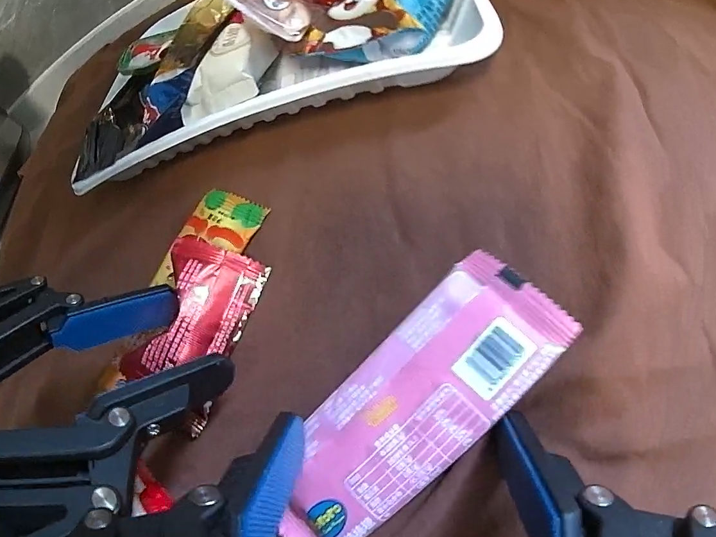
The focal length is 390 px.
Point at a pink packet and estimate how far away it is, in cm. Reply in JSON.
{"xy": [435, 407], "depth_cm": 11.6}
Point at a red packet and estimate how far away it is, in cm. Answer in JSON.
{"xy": [210, 310], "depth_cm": 14.5}
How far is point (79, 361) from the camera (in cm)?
17.4
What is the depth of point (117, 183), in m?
0.205
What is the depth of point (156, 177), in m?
0.195
